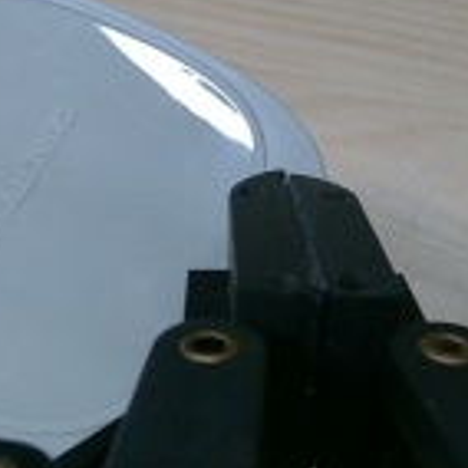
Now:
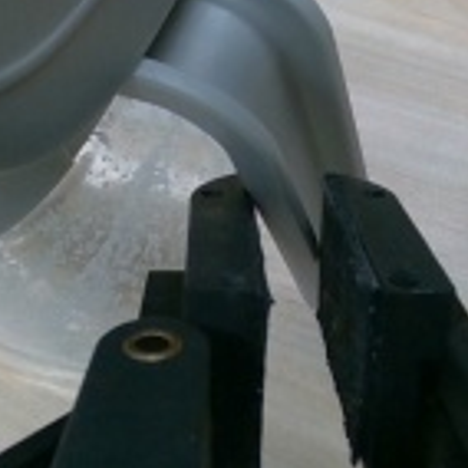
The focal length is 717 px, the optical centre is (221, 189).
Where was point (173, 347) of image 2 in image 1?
on the gripper
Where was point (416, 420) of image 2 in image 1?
on the gripper
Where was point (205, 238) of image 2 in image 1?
on the gripper
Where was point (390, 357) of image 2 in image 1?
on the gripper
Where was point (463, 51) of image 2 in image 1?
out of view
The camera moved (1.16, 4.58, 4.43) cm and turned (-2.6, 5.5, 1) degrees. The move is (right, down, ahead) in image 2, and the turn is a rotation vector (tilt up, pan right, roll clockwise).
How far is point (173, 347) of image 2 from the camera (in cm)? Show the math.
In image 1: it moves with the camera, so can't triangulate
Estimated depth ≈ 7.1 cm
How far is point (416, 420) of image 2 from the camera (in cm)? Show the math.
In image 1: it moves with the camera, so can't triangulate
Estimated depth ≈ 7.7 cm
